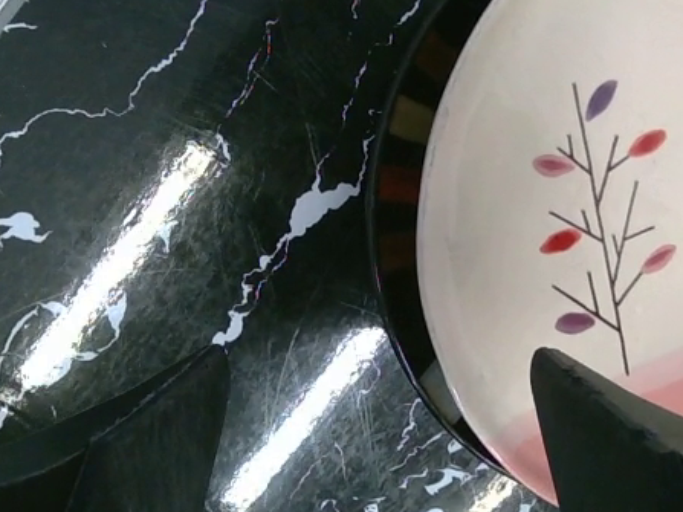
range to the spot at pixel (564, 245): 7.2 inches
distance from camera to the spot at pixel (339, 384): 8.9 inches
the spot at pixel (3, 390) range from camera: 8.6 inches
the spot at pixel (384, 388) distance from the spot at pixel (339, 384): 0.7 inches
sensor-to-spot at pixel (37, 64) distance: 8.0 inches
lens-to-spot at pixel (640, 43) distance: 6.6 inches
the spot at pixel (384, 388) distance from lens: 9.0 inches
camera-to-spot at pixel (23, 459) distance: 3.1 inches
